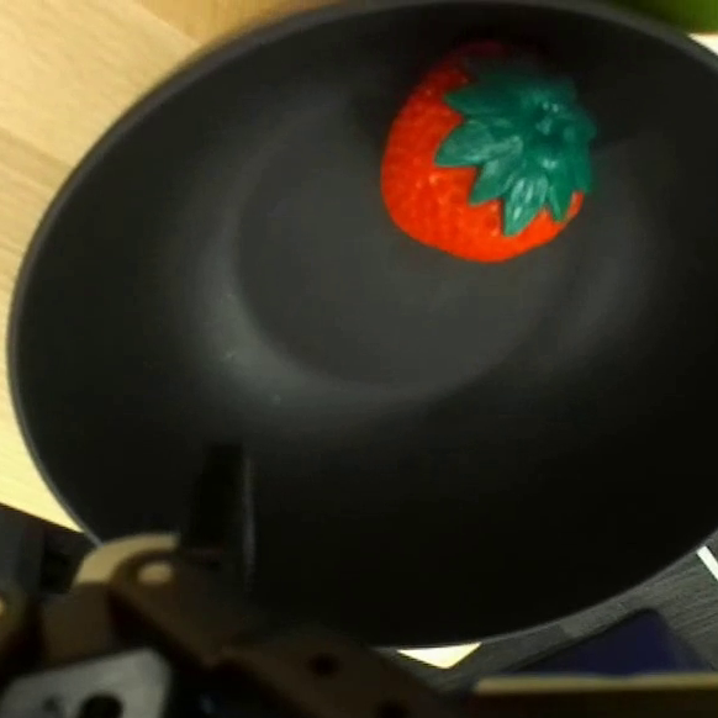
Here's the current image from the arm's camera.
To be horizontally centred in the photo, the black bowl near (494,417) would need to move left.
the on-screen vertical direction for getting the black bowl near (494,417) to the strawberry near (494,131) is up
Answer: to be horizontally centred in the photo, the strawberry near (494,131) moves left.
